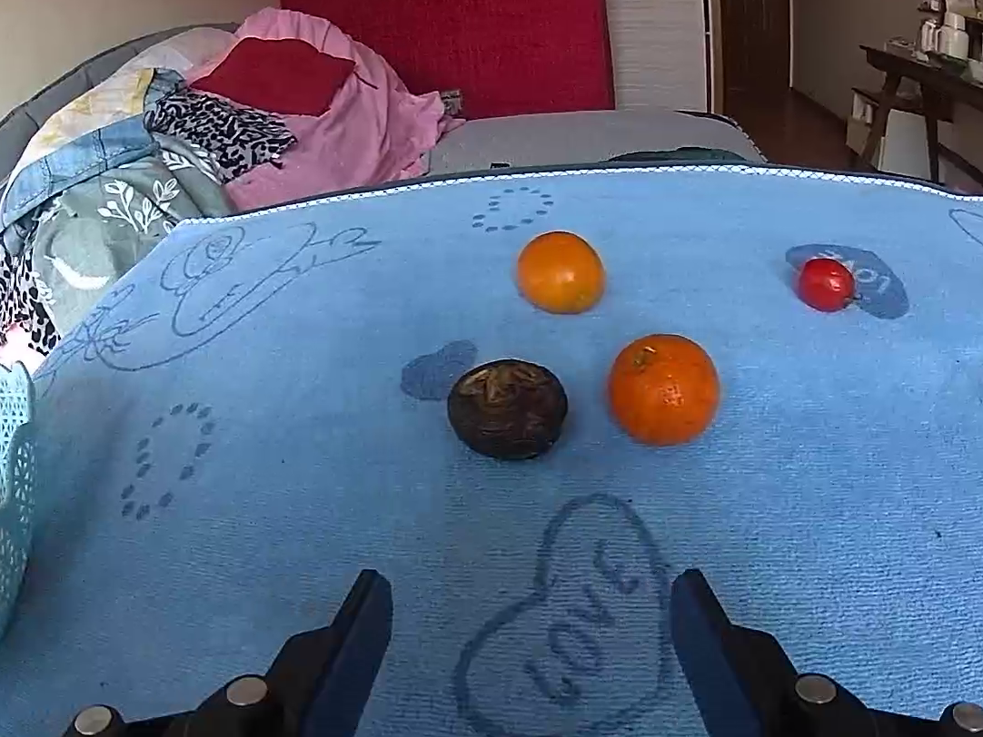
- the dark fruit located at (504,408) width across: 40 mm.
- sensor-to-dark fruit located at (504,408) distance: 183 mm.
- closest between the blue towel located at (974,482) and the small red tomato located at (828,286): The blue towel.
